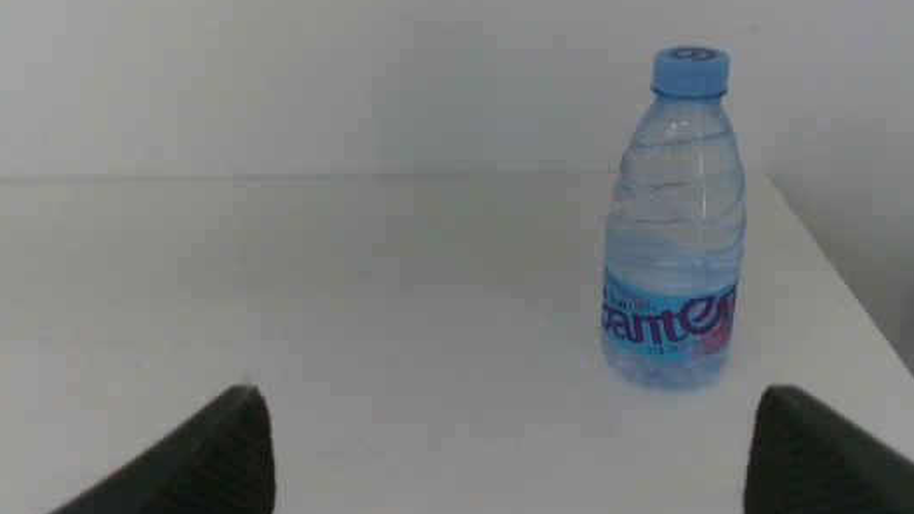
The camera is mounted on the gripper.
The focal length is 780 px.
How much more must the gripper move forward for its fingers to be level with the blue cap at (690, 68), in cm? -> 24.1 cm
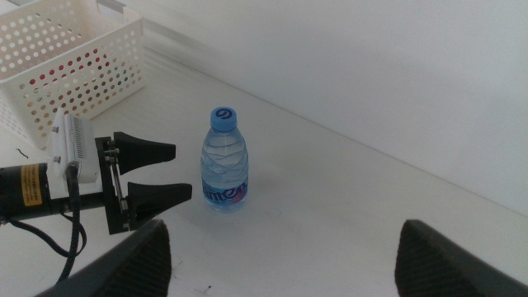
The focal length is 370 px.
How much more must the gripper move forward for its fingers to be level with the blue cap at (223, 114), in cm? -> 33.2 cm
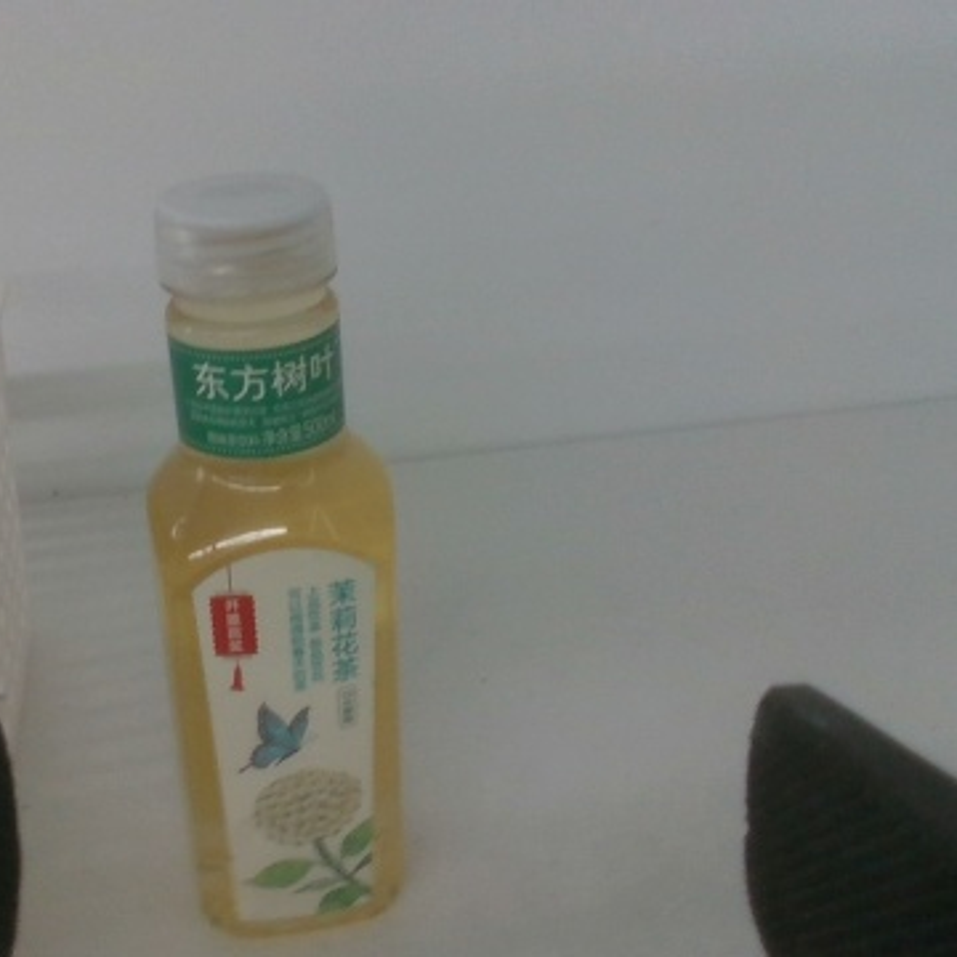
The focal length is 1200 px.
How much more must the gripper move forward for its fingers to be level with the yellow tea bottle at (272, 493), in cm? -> 15.7 cm
